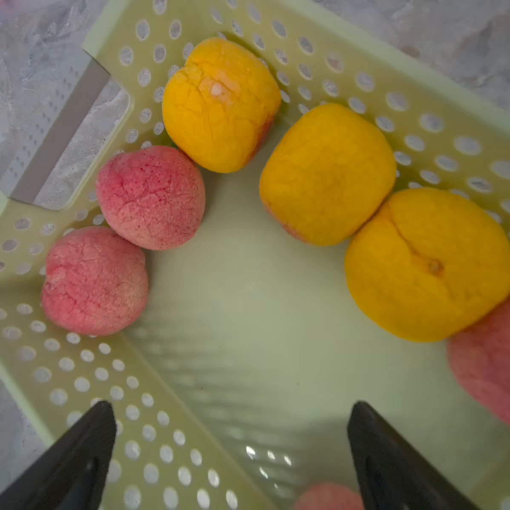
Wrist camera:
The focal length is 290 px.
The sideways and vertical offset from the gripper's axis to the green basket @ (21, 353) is 12.1 centimetres left and 3.1 centimetres down.
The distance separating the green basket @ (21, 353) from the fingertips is 13.8 centimetres.
